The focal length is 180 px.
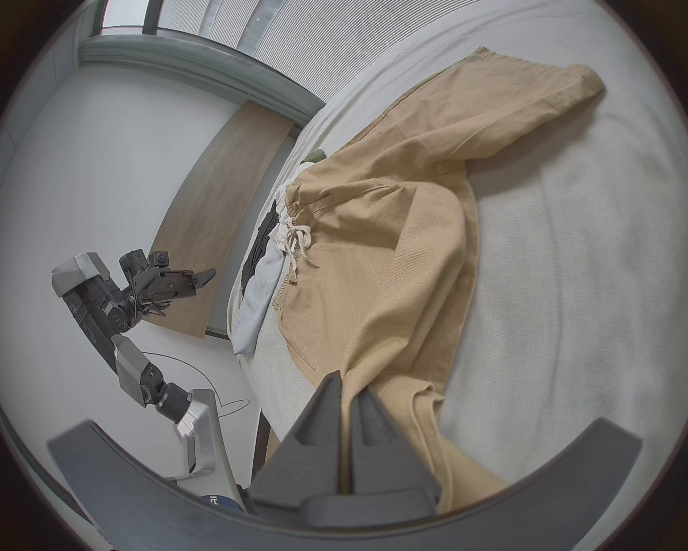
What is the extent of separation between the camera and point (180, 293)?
26.8cm

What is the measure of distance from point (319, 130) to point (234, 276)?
80.8cm

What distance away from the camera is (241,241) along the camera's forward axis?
908 mm

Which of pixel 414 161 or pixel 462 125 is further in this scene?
pixel 414 161

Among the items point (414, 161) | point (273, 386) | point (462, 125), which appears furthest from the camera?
point (273, 386)

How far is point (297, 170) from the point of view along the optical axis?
0.464 metres

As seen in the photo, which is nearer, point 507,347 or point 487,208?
point 507,347

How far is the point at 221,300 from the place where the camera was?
0.839 m

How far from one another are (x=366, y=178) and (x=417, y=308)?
0.169m

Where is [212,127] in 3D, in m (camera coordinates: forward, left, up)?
(0.817, 0.830, 0.947)

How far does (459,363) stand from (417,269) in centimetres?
6.7

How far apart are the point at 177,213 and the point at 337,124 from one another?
86.5cm

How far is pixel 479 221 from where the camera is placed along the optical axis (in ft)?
0.369

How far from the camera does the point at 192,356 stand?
2.546ft

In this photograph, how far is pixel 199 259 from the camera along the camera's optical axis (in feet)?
2.523

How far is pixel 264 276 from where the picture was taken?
1.448ft

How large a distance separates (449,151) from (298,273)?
0.242 m

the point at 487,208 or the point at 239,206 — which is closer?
the point at 487,208

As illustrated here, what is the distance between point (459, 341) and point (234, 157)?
50.10 inches

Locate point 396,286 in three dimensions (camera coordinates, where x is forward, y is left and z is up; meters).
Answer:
(0.092, -0.027, -0.005)

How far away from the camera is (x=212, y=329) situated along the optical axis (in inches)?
31.37

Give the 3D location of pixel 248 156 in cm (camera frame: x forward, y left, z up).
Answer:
(91.1, 56.6, 71.1)

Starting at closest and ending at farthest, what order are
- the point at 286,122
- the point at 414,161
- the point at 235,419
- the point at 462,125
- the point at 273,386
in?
1. the point at 462,125
2. the point at 414,161
3. the point at 273,386
4. the point at 235,419
5. the point at 286,122
